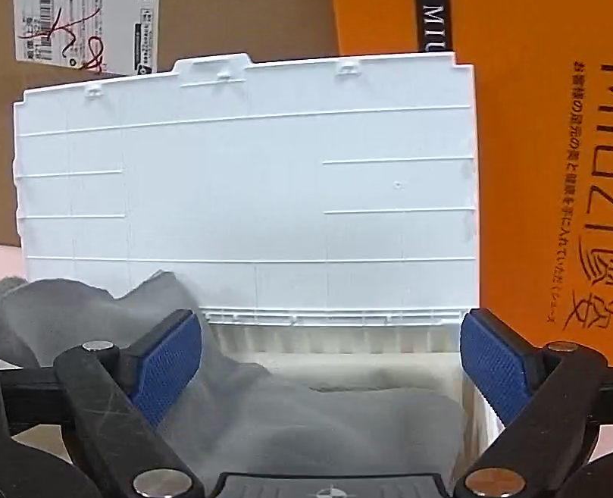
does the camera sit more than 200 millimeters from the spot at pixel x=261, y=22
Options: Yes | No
Yes
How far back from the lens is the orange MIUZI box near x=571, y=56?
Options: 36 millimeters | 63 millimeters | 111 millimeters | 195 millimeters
195 millimeters
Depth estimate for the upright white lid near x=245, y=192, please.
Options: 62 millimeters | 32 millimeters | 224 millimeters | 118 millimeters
224 millimeters
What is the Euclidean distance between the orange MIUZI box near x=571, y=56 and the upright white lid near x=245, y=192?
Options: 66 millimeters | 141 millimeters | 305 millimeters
141 millimeters
